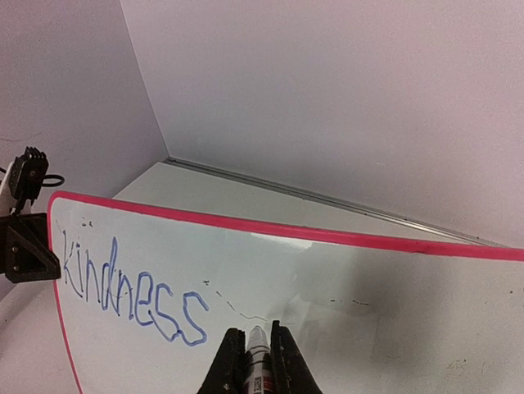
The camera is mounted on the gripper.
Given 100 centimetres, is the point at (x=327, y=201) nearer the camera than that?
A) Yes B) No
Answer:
A)
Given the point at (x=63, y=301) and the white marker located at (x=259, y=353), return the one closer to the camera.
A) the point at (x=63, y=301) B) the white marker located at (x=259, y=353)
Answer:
B)
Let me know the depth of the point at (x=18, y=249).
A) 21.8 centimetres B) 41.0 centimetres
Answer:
A)
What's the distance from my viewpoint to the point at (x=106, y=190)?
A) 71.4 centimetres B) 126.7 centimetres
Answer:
A)
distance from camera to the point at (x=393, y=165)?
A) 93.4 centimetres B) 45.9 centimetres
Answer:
B)
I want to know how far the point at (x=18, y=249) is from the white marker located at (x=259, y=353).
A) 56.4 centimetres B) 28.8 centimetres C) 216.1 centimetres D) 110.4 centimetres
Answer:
B)
